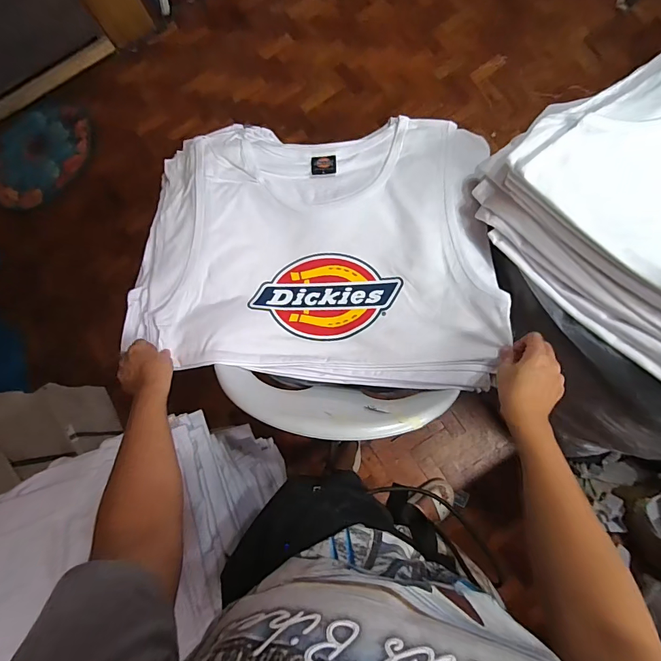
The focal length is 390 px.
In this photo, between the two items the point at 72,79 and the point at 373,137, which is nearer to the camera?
the point at 373,137

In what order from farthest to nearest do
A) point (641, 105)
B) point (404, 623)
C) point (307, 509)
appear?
point (641, 105), point (307, 509), point (404, 623)

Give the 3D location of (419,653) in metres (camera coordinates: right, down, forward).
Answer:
(0.048, 0.173, 0.211)

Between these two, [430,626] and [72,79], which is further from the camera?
[72,79]

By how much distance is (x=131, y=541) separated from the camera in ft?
1.070

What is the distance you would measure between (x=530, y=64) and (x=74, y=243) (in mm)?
1702

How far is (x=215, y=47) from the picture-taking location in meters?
1.503

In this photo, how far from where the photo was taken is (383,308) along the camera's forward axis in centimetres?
59.5

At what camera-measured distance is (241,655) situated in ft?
0.640

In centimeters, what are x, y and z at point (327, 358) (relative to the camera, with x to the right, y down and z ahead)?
(-0.5, 4.2, 59.6)

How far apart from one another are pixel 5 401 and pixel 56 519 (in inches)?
24.90

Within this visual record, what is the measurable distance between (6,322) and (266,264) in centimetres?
117.7

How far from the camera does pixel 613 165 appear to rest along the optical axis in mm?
451

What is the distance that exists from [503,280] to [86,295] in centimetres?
126.6

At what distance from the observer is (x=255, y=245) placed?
2.063ft

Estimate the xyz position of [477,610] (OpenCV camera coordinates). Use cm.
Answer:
(10.0, 19.1, 26.8)

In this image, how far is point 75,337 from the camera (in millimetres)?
1268

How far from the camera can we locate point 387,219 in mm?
602

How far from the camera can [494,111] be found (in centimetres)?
135.2

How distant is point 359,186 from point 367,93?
100.5 cm

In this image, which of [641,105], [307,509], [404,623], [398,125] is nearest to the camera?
[404,623]

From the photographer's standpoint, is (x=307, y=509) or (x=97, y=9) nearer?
(x=307, y=509)

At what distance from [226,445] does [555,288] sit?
0.642 metres
